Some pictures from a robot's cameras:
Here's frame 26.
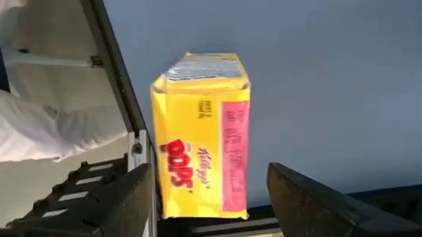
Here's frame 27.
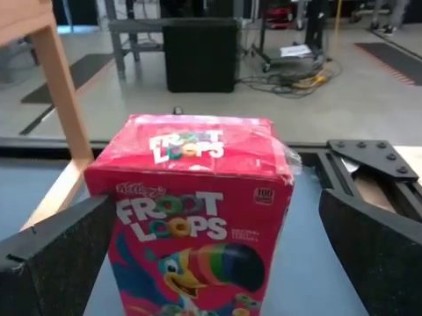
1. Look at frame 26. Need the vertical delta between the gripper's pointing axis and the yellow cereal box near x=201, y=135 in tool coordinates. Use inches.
0.7 inches up
